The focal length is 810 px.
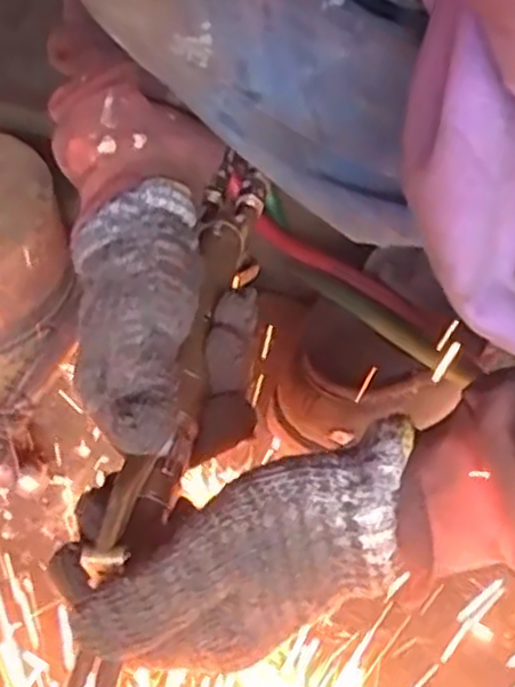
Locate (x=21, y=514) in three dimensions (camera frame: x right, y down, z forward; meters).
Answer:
(-0.155, 0.112, 0.512)

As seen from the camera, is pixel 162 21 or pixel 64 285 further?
pixel 64 285

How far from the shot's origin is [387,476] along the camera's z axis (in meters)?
0.301

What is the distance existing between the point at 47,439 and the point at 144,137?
223 millimetres

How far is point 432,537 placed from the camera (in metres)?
0.306

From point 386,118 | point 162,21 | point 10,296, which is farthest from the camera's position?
point 10,296

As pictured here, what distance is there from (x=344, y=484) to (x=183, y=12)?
16.6cm

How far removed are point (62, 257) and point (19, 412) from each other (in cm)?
12.4

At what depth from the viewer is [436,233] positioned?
26.1 cm

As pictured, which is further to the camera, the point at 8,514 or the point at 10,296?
the point at 10,296

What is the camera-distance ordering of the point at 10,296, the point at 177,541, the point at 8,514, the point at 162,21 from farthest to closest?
the point at 10,296, the point at 8,514, the point at 177,541, the point at 162,21

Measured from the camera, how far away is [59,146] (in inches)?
17.21

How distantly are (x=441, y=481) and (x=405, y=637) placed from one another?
17.9 centimetres

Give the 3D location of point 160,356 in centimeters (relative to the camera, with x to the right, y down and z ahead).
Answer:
(-4.3, 0.7, 36.3)

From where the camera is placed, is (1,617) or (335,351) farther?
(335,351)

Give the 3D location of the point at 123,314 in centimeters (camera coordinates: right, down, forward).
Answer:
(-6.1, -1.2, 37.0)

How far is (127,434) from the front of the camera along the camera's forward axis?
1.114ft

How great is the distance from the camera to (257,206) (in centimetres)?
51.0

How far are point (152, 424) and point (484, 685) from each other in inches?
9.51

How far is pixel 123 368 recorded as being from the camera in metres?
0.359

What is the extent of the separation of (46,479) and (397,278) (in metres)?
0.258

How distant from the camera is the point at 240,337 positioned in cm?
41.5

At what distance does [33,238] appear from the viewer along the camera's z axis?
56.5 centimetres
